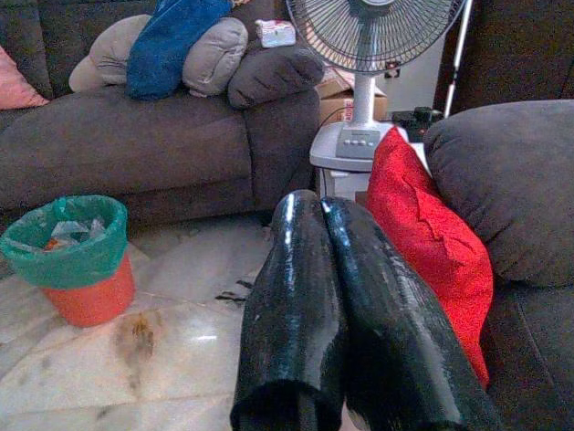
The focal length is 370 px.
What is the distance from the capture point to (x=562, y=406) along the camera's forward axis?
38.0cm

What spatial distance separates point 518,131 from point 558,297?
20.8cm

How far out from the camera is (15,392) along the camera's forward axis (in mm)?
845

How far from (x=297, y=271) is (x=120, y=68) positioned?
1472 millimetres

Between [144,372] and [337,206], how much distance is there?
93.5cm

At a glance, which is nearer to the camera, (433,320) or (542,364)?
(433,320)

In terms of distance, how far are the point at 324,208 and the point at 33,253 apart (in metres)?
0.944

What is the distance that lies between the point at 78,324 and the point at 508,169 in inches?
41.09

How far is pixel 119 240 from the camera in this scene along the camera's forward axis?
92.0 centimetres

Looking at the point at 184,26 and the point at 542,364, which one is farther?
the point at 184,26

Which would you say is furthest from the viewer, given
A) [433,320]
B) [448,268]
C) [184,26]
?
[184,26]

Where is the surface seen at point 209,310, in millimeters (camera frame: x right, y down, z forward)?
(-215, 263, 1016)

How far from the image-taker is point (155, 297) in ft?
3.504

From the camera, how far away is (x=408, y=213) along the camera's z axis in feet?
1.506

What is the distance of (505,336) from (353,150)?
539mm

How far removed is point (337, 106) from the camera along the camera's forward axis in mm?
1157

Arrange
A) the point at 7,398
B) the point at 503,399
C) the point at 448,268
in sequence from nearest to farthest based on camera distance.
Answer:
the point at 448,268 → the point at 503,399 → the point at 7,398

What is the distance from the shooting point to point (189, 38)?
1.073m

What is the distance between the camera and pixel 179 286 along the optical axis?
1.103 meters

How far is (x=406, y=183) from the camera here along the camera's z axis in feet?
1.686

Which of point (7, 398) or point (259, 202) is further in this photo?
point (259, 202)

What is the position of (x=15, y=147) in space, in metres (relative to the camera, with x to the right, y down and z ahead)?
(-0.769, -0.193, 1.032)

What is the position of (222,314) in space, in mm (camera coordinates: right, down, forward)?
(-178, 270, 1005)
